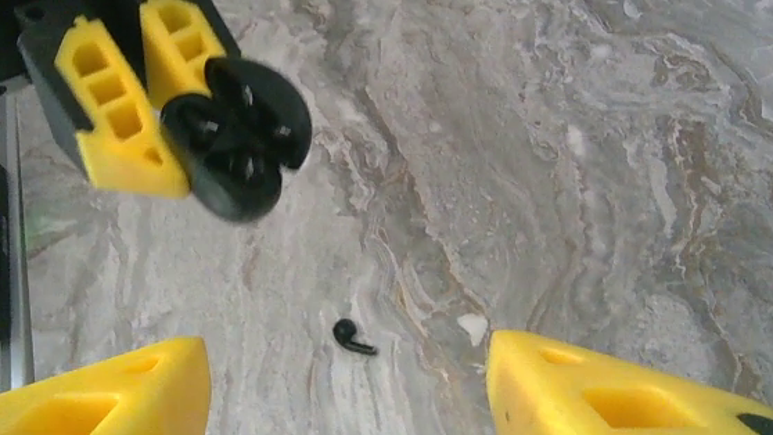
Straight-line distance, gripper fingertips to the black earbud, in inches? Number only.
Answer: 11.2
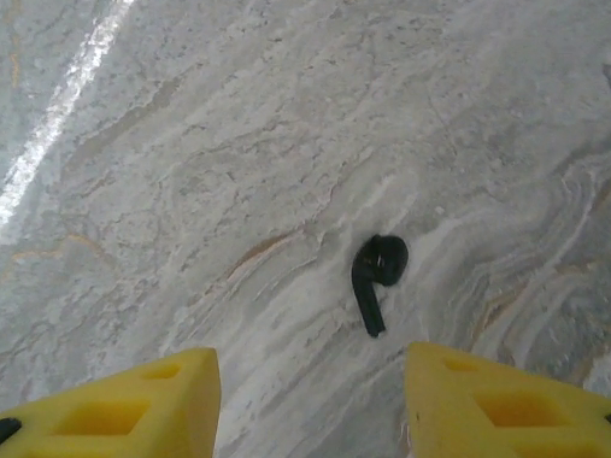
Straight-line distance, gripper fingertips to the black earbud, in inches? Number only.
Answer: 2.2
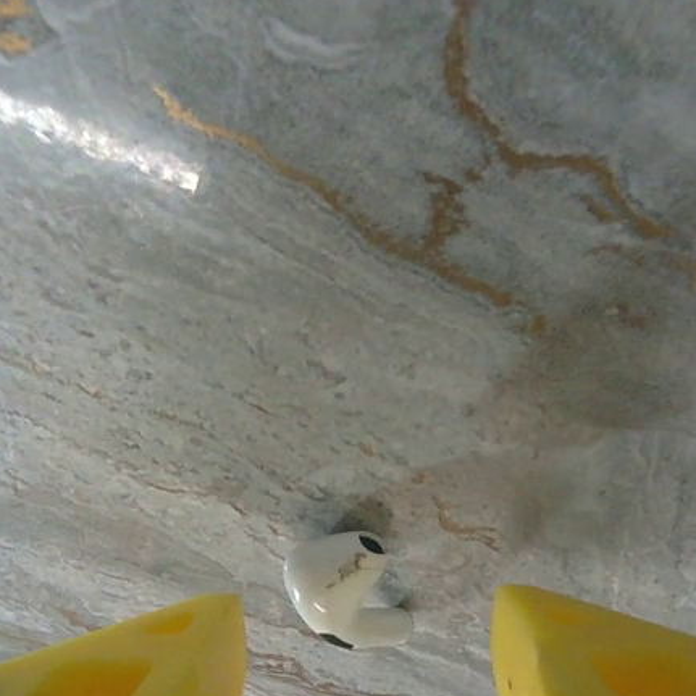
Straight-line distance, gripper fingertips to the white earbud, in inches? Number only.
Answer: 0.3
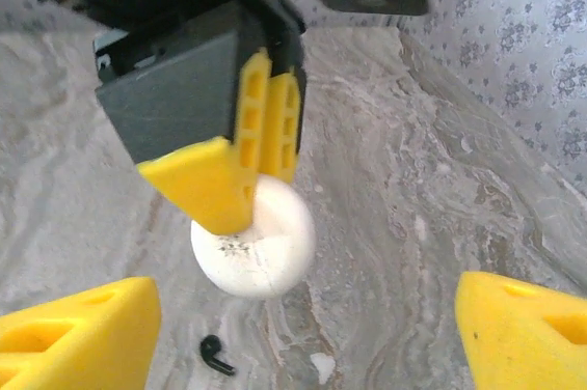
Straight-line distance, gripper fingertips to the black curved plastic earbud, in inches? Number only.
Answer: 9.5
